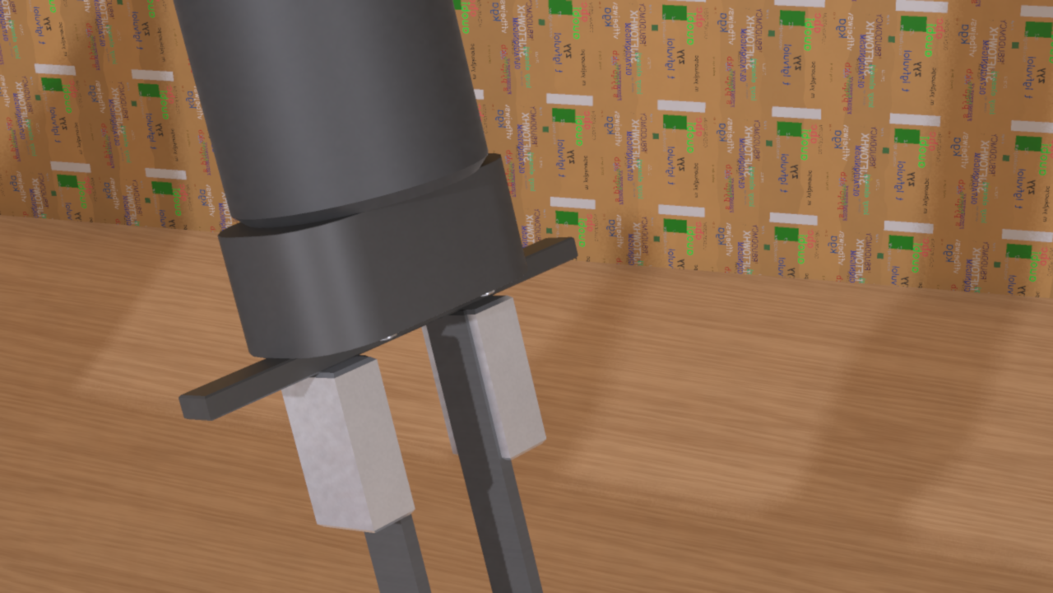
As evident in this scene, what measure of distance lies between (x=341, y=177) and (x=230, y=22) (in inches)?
1.70

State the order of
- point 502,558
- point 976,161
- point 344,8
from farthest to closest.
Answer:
point 976,161, point 502,558, point 344,8

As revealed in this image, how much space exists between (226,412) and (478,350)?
0.077 meters

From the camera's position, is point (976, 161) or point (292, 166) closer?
point (292, 166)

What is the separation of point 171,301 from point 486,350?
2.406m

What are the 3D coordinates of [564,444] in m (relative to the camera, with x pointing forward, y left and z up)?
(2.434, -0.049, -0.188)

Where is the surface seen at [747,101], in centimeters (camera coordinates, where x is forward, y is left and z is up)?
(271.9, -31.5, 27.7)

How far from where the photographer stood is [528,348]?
8.739ft

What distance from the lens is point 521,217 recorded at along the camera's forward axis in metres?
2.895

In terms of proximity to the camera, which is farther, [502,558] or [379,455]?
[502,558]

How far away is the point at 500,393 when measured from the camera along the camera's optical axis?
49.0cm

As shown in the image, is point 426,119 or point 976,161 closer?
point 426,119

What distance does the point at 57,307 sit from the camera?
283.2 centimetres

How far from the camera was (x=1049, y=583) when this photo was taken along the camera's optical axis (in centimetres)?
213.3

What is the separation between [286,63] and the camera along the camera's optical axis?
1.423 feet

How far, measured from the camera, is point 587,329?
270.9 centimetres

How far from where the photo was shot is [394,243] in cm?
45.1

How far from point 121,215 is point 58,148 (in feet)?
0.472

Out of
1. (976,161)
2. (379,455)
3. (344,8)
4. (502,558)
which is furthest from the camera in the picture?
(976,161)

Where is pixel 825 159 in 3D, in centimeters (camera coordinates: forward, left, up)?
(272.9, -42.8, 19.6)

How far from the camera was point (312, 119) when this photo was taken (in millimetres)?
436

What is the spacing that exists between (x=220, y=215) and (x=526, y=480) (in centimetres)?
89.9

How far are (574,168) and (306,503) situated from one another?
751 millimetres
